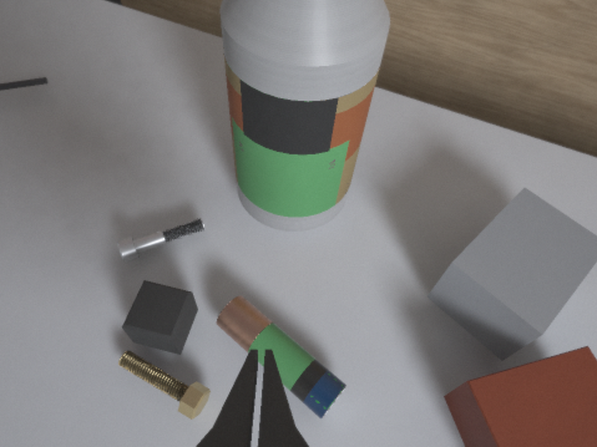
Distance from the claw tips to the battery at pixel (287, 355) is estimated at 4.4 centimeters.
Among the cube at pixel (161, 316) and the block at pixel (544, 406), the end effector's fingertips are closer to the cube.
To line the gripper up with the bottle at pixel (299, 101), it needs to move 1.5 centimeters to the right.
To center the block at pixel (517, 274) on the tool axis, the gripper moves 11.4 centimeters to the right and 0.9 centimeters up.
